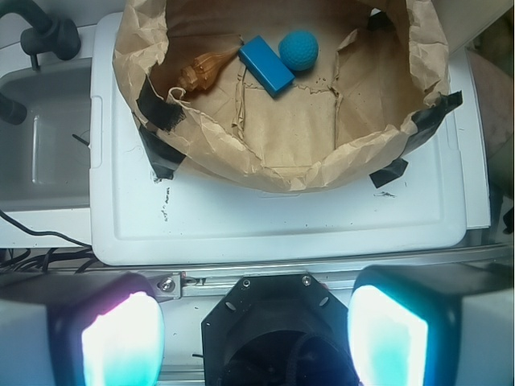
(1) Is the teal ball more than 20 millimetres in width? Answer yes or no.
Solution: yes
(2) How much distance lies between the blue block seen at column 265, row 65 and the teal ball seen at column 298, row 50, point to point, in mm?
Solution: The distance from the blue block to the teal ball is 36 millimetres.
